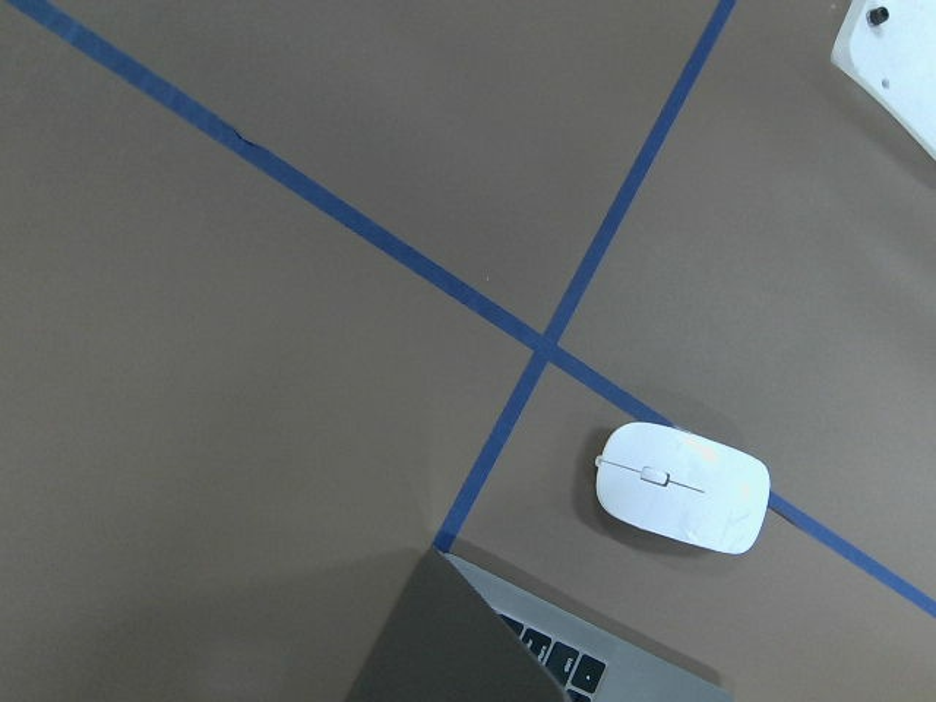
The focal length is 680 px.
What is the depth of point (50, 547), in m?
0.28
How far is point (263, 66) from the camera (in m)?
0.32
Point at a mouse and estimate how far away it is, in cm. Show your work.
Pixel: (680, 486)
Endpoints: (664, 536), (697, 436)
Apparent span = √((697 - 664)² + (536 - 436)²) = 105 px
True span ≈ 5.7 cm
Depth = focal length · true span / apparent span = 680 · 5.7 / 105 = 36.9 cm
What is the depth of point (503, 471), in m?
0.35
